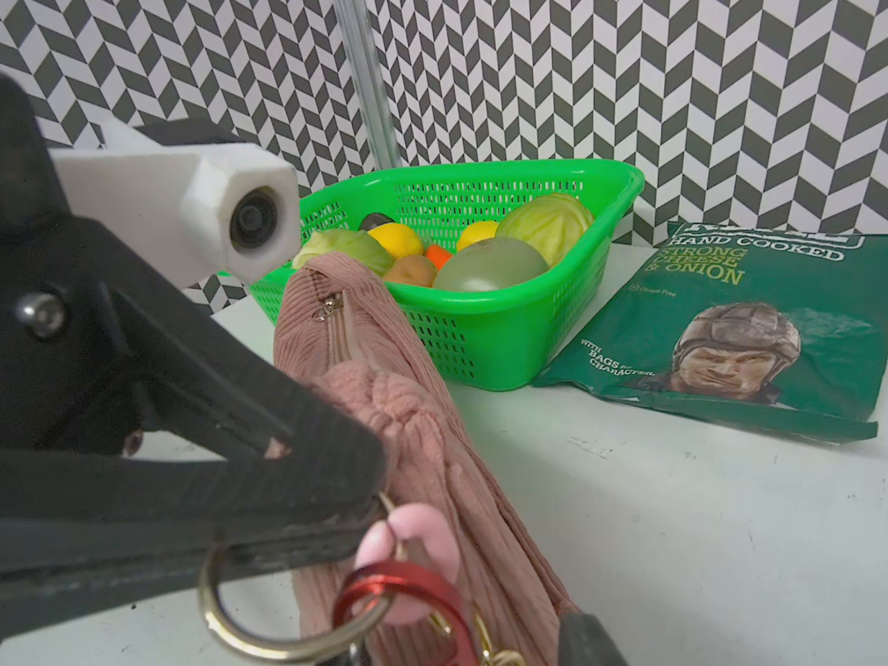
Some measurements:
**Question:** If this scene were split into depth-ordered layers for compositing, would the layer for the dark green crisp packet at (747, 326) sit below the layer for the red clasp?
Options: yes | no
**Answer:** yes

**Question:** In a 1x2 grid whose cells are indexed by decreasing x, which cell contains the dark green crisp packet at (747, 326), column 1 or column 0?
Options: column 1 | column 0
**Answer:** column 0

**Question:** If the photo were read like a map with north at the top, which of the dark green crisp packet at (747, 326) or the red clasp would be further north?
Options: the dark green crisp packet | the red clasp
**Answer:** the dark green crisp packet

**Question:** Pulled directly away from the camera, would the red clasp lead the way ahead of the dark green crisp packet at (747, 326)?
Options: yes | no
**Answer:** no

**Question:** If objects in the photo were listed from top to bottom, which of the red clasp or the dark green crisp packet at (747, 326) would come earlier?
Options: the red clasp | the dark green crisp packet
**Answer:** the dark green crisp packet

**Question:** Sliding the dark green crisp packet at (747, 326) toward the red clasp? Push it left or right, as the camera sees it?
Options: left | right
**Answer:** left

